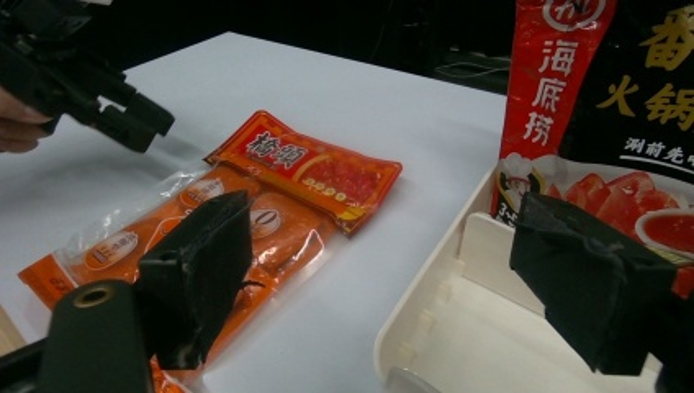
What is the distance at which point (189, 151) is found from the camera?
38.7 centimetres

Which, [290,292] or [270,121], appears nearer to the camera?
[290,292]

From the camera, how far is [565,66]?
0.19 meters

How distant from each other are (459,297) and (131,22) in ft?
4.33

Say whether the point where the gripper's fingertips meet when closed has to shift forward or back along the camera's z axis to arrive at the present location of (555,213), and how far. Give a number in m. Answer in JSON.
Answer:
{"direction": "back", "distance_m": 0.031}

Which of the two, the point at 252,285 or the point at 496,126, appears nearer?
the point at 252,285

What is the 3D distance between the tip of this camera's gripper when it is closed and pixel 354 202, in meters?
0.19

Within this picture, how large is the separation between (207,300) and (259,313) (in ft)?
0.59

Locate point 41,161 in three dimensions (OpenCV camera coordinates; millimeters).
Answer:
(-331, -38, 384)

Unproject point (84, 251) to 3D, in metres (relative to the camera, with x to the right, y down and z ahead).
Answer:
(-0.208, 0.044, 0.280)

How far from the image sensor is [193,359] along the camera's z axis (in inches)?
2.65

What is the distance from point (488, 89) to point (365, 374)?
6.217 feet

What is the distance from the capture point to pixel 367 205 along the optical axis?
29.4cm

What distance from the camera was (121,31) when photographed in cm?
110.2

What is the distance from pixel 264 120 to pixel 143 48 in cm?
106.6

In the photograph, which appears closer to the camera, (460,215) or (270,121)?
(460,215)

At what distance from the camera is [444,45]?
217.0 centimetres

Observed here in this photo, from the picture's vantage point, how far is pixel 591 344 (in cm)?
7.1

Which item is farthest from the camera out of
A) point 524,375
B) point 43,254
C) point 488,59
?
point 488,59

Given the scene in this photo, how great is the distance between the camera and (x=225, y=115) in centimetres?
44.4

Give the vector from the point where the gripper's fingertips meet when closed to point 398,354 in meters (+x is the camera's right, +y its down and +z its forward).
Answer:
(0.019, 0.079, 0.079)

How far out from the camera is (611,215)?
181mm

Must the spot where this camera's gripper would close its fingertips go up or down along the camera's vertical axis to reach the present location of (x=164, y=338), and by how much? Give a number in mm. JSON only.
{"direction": "down", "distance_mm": 20}

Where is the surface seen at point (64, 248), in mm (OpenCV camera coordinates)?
(-229, 42, 288)

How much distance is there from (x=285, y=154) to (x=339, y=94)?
16.3 centimetres

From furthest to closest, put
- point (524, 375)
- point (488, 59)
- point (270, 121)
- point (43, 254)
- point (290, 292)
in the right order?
point (488, 59), point (270, 121), point (43, 254), point (290, 292), point (524, 375)

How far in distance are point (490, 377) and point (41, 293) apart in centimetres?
29.6
